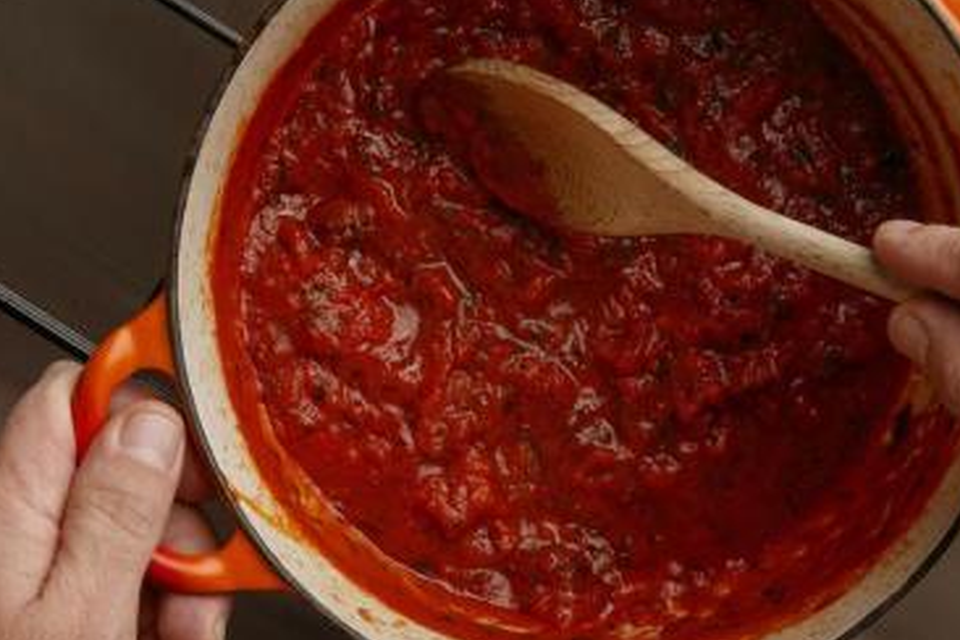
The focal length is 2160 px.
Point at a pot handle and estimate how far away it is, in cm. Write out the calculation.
Position in the image: (93, 418)
Edge pixels: (108, 337), (221, 591)
Apparent size = √((221 − 108)² + (591 − 337)²) = 278 px
True size ≈ 8.3 cm
Distance = focal length × true size ÷ apparent size = 2160 × 8.3 ÷ 278 = 64.5 cm
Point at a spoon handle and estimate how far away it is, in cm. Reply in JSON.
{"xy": [856, 268], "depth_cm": 62.5}
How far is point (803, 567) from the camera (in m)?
0.722
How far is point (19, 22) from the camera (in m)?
0.736
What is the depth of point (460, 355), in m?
0.714
